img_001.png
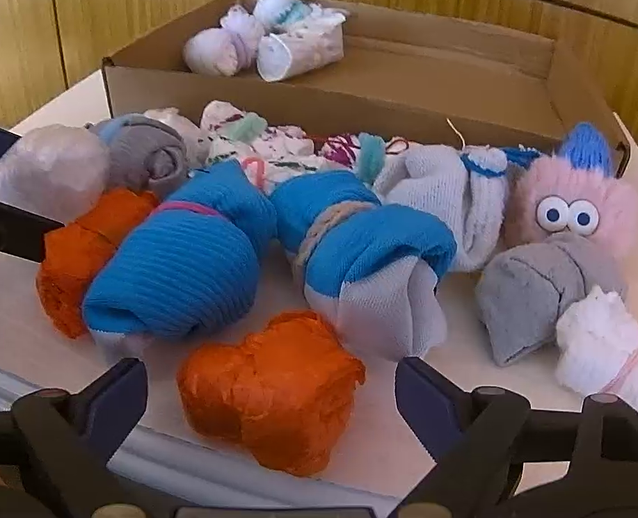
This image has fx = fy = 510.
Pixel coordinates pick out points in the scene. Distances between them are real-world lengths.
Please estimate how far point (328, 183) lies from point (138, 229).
Around 0.077 m.
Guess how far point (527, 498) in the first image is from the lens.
Close to 0.058 m.
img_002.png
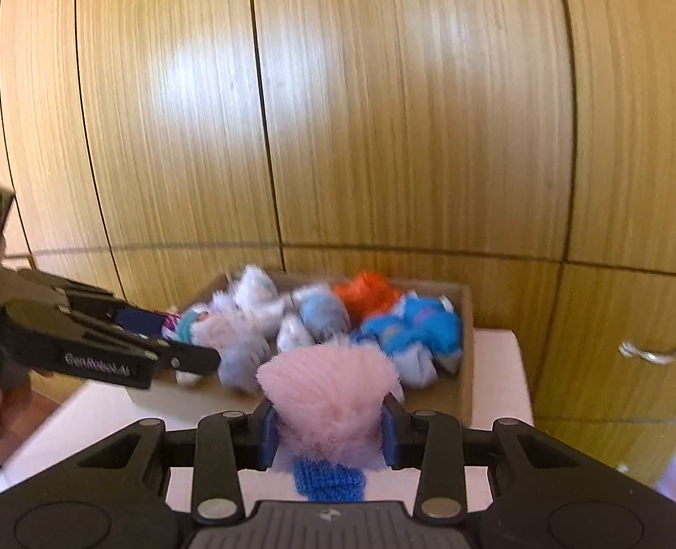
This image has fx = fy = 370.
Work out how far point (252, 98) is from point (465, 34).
Around 0.213 m.
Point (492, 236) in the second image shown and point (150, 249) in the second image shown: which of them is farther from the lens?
Point (150, 249) in the second image shown is further away.
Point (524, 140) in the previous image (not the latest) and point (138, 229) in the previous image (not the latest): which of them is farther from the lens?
My answer is point (524, 140) in the previous image (not the latest).
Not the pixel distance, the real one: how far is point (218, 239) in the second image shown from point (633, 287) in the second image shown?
Roughly 0.481 m in a straight line.
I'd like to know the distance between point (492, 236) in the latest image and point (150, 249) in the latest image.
My estimate is 0.436 m.
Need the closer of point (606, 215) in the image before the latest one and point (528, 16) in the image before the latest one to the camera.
Point (606, 215) in the image before the latest one is in front.
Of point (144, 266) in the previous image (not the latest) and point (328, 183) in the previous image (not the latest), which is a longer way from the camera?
point (328, 183) in the previous image (not the latest)
